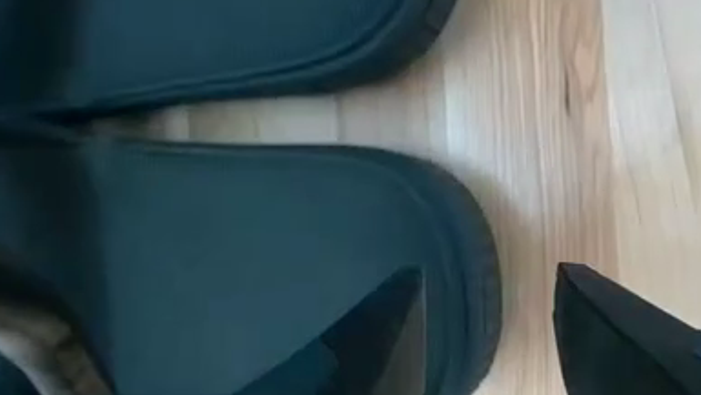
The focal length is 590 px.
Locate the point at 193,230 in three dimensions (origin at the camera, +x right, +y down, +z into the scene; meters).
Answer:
(-0.043, 0.009, 0.174)

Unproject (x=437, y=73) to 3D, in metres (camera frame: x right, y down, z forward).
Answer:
(0.025, -0.035, 0.163)

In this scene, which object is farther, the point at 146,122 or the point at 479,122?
the point at 146,122

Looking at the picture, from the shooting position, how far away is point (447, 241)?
138 millimetres

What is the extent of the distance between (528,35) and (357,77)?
47 mm

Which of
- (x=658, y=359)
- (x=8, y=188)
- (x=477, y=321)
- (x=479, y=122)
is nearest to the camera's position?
(x=658, y=359)

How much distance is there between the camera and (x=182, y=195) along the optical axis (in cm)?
17.6

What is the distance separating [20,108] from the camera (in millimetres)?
196

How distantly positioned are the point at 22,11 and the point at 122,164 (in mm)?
60

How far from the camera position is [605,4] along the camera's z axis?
0.143m

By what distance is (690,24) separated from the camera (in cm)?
13.4

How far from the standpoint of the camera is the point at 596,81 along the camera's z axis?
5.68 inches

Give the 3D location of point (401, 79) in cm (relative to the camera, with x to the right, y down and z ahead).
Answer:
(1.5, -3.4, 16.8)

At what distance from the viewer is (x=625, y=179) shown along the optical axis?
0.463 ft

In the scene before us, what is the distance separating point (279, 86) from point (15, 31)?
3.60 inches

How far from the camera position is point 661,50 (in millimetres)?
137

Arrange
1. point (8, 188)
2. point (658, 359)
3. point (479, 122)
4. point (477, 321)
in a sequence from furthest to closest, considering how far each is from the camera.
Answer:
point (8, 188), point (479, 122), point (477, 321), point (658, 359)

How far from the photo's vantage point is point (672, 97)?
136 millimetres

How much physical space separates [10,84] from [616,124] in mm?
180

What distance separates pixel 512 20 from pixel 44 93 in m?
0.144

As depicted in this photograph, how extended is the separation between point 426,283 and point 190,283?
72mm

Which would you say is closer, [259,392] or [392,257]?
[259,392]

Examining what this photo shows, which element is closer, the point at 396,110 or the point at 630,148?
the point at 630,148
